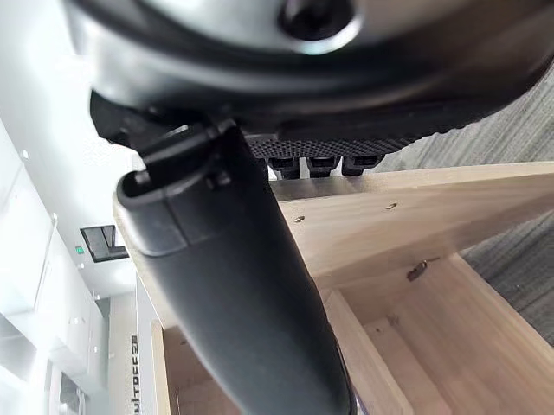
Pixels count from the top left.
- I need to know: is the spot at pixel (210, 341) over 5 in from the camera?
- no
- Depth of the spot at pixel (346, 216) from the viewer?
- Roughly 6.9 in from the viewpoint.
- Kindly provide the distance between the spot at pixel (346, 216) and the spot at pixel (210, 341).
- Just about 5.2 in.
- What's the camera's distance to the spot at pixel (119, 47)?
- 1.7 in from the camera.
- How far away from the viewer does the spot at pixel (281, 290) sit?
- 2.4 in.
